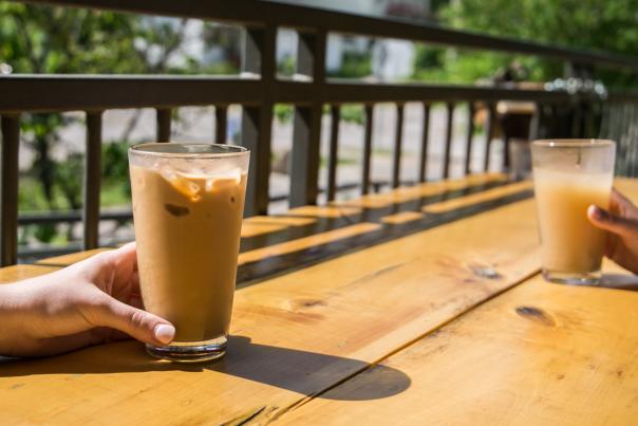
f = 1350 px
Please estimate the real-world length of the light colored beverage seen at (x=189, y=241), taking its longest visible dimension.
6.5 in
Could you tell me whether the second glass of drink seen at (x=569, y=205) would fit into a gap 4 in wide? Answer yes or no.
Yes
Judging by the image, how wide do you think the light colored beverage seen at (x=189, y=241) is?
3.0 in
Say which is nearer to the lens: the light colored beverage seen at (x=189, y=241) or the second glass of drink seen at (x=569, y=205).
The light colored beverage
